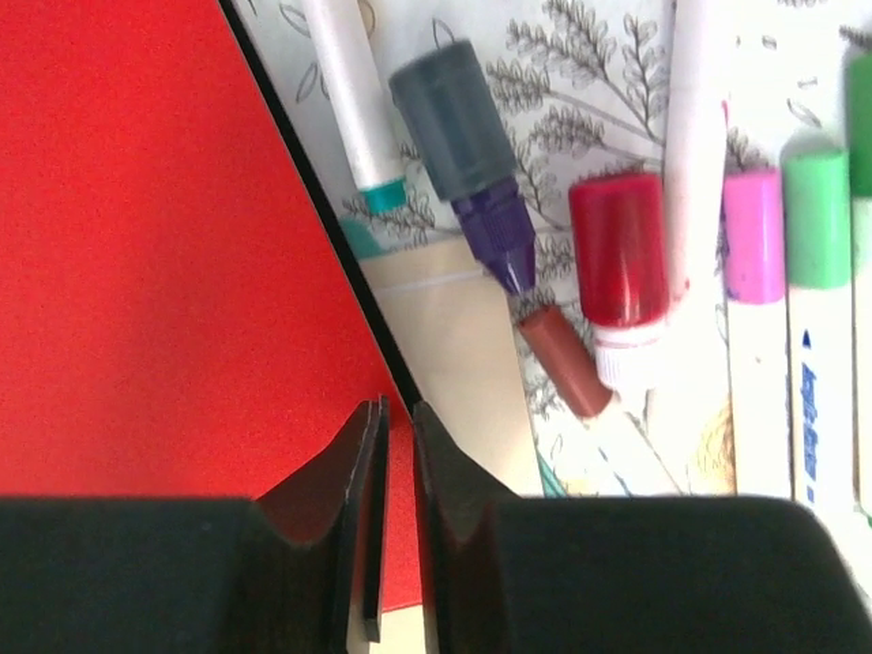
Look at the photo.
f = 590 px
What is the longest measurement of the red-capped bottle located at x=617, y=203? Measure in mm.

54

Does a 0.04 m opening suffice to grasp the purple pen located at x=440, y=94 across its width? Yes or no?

Yes.

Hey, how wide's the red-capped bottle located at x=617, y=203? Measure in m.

0.020

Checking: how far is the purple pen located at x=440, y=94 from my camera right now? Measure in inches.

4.9

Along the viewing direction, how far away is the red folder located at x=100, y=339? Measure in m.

0.163

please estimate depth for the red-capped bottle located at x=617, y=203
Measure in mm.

128

